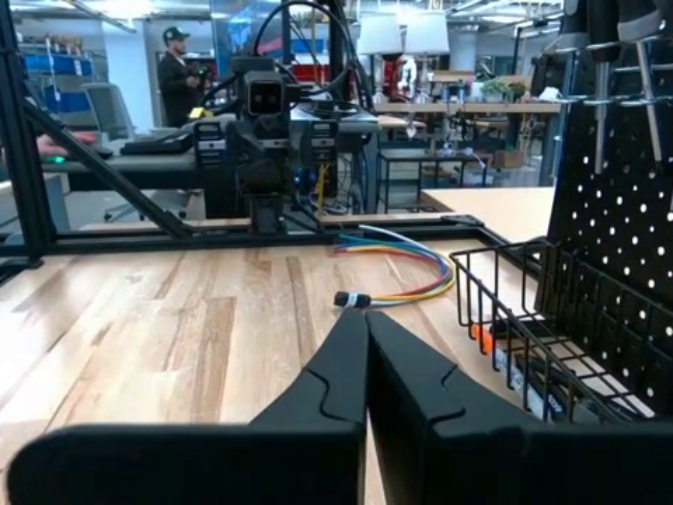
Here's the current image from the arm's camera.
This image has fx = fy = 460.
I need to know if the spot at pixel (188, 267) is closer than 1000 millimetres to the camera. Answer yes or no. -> yes
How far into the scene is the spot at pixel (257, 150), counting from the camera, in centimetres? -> 54.3 centimetres
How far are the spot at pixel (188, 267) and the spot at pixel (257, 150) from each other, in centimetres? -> 18.8 centimetres
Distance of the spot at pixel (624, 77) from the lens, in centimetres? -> 34.4 centimetres
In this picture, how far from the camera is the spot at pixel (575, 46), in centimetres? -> 35.7 centimetres
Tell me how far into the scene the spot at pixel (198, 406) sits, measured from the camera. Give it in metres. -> 0.348 metres
